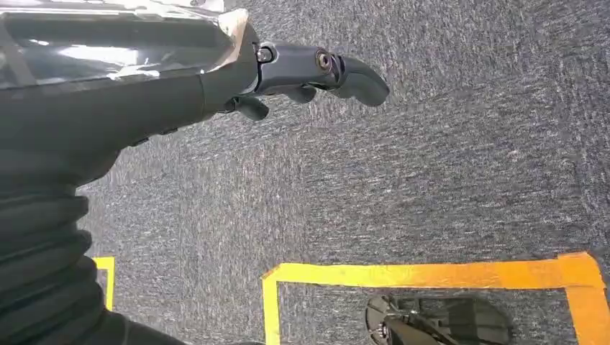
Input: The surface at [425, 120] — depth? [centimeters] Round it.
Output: 48 cm, roughly.
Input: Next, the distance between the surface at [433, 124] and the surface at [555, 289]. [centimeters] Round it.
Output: Roughly 26 cm.
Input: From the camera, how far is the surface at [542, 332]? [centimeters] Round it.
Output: Approximately 37 cm.
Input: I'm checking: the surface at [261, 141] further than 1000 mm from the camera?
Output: No.
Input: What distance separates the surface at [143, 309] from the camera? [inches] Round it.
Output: About 28 in from the camera.
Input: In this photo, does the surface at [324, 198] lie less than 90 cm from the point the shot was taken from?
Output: Yes.
